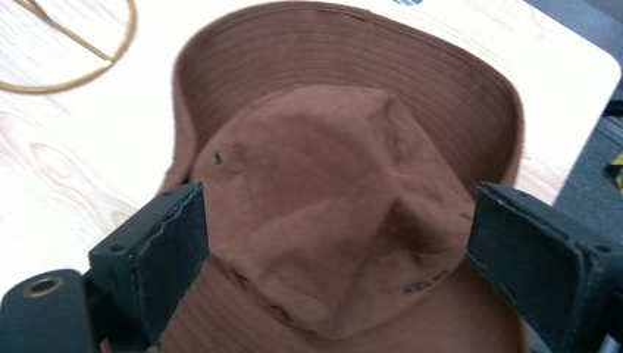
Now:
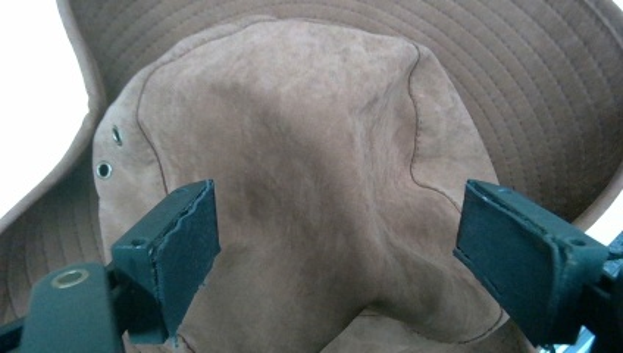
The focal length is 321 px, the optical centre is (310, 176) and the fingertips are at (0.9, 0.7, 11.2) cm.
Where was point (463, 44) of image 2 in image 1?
[413, 98]
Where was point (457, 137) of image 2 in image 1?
[421, 146]
